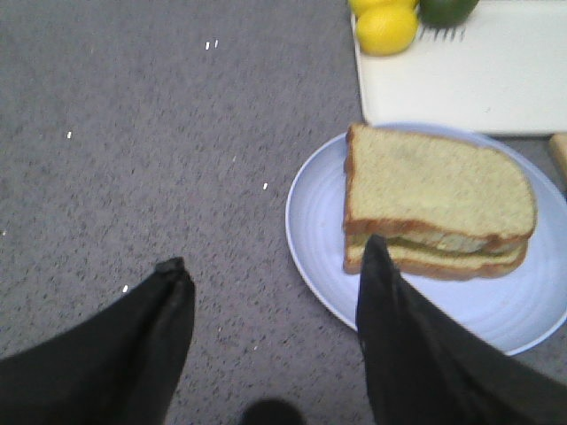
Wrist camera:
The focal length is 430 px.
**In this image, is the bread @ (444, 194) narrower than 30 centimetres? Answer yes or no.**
Yes.

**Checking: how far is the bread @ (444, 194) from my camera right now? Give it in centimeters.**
32.5 centimetres.

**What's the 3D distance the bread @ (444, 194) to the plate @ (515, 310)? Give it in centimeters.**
10.0 centimetres.

